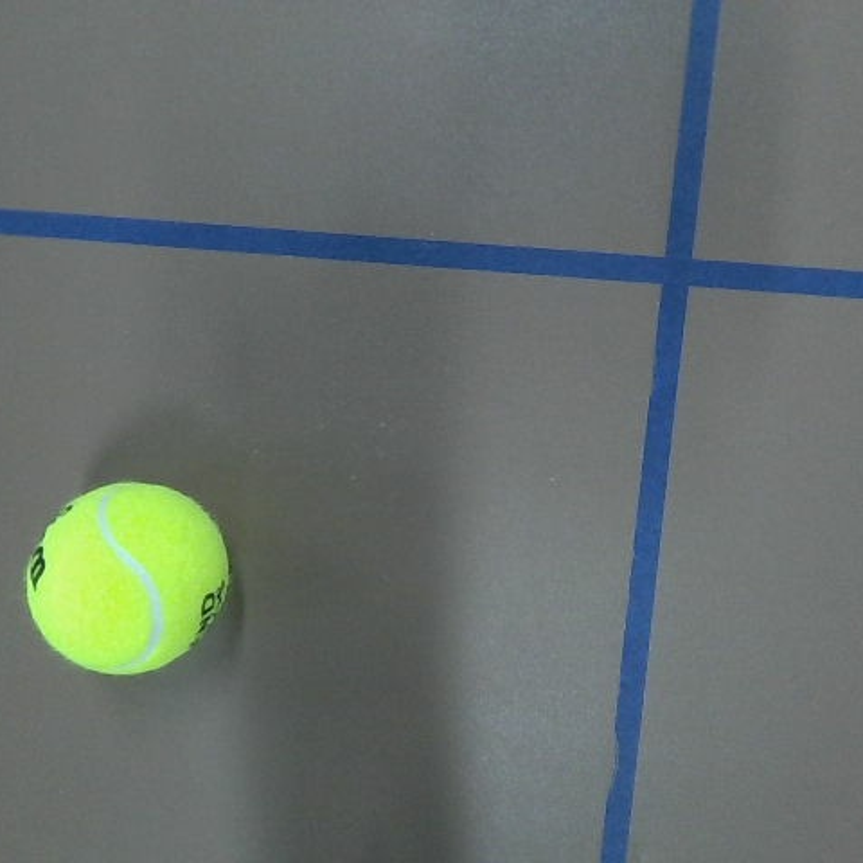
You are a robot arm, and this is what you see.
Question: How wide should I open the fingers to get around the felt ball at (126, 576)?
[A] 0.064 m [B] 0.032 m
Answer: A

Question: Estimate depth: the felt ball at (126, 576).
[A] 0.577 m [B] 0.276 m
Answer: B

